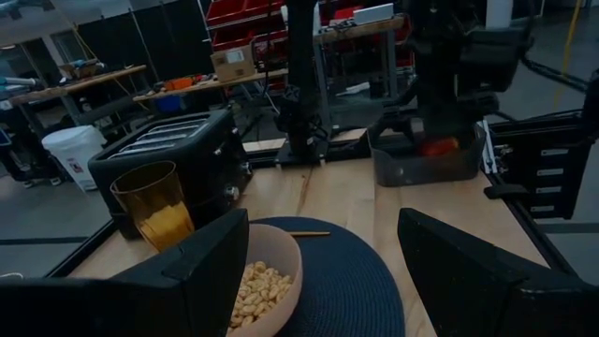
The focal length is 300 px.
sensor-to-grey bin at 427,161 distance	55.8 centimeters
the spot at pixel 384,92 depth from viewpoint	310.8 centimeters
the spot at pixel 436,285 z distance from camera	8.3 centimeters
distance from camera to the spot at pixel 73,172	320.0 centimeters
the spot at pixel 528,109 range from camera	277.9 centimeters
measured depth of the spot at pixel 343,177	66.2 centimeters
